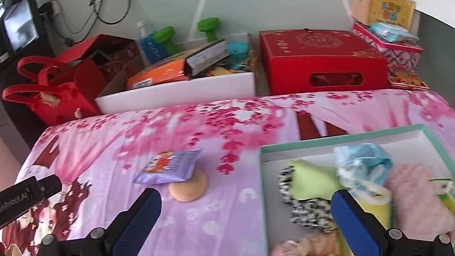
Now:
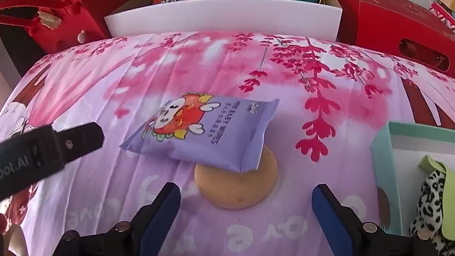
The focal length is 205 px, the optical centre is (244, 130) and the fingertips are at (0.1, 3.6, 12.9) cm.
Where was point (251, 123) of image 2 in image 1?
[189, 161]
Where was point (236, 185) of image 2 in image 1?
[187, 189]
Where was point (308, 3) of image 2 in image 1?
[228, 76]
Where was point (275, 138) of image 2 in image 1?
[205, 166]
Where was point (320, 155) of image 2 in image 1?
[229, 171]
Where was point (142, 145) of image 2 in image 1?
[143, 179]
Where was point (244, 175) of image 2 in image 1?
[190, 185]
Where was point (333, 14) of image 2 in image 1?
[248, 78]
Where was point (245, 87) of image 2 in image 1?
[191, 143]
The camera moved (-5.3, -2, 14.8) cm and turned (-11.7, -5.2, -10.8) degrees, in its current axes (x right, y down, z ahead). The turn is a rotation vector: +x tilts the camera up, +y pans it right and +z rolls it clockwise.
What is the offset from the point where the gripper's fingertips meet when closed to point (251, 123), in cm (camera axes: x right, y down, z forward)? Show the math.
Same point in image 1: (189, 161)
Lens distortion: too large to triangulate
Estimated depth ~ 11.8 cm
Right of the camera = (x - centre x) * depth / focal length = (251 - 244) * 11.8 / 205 = 0.4 cm
Down from the camera = (y - centre y) * depth / focal length = (123 - 130) * 11.8 / 205 = -0.4 cm
Offset = (right, down, depth) - fingertips = (0.4, -0.4, 11.8) - (0.1, 3.6, 12.9) = (0.3, -4.0, -1.1) cm
Would the fingertips close on that exact spot? no
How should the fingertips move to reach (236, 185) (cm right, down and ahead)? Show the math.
Same point in image 1: (187, 189)
Lens distortion: too large to triangulate
Estimated depth ~ 11.6 cm
Right of the camera = (x - centre x) * depth / focal length = (236 - 244) * 11.6 / 205 = -0.5 cm
Down from the camera = (y - centre y) * depth / focal length = (185 - 130) * 11.6 / 205 = 3.1 cm
Offset = (right, down, depth) - fingertips = (-0.5, 3.1, 11.6) - (0.1, 3.6, 12.9) = (-0.6, -0.5, -1.3) cm
Would the fingertips close on that exact spot? yes
